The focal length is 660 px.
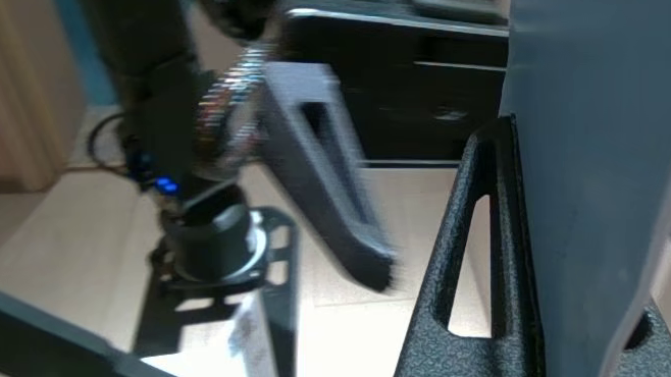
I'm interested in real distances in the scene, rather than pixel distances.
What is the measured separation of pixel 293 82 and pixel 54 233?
1.48m

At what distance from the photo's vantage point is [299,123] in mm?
166

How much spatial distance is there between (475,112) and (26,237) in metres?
1.52

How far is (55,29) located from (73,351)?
143.8 cm

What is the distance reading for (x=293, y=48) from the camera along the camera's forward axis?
187 millimetres

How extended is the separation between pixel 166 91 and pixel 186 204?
0.372 feet

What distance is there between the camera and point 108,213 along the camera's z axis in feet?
5.09

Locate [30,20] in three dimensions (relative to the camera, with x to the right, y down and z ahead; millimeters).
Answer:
(-646, -364, 1548)

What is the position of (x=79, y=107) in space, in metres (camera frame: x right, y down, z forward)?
(-0.611, -0.199, 1.732)

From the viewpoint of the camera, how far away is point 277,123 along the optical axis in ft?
0.56

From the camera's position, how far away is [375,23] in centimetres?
18.6

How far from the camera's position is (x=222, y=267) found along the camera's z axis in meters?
0.65

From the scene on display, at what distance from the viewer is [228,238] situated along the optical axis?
0.63m

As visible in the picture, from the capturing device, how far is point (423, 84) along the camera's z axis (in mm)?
196

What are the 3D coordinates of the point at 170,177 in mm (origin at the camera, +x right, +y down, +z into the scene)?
(-132, -9, 576)

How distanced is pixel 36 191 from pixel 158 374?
1392 millimetres

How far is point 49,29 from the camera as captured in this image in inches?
63.64
